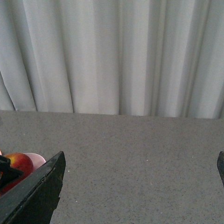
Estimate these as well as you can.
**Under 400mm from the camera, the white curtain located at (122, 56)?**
No.

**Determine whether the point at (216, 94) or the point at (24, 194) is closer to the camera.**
The point at (24, 194).

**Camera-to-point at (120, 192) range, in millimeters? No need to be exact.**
406mm.

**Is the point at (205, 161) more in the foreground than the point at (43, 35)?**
Yes.

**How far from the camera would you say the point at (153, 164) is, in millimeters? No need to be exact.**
472mm.

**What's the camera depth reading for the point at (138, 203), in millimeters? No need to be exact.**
381mm.

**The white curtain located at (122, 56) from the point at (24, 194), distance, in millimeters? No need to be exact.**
592mm.

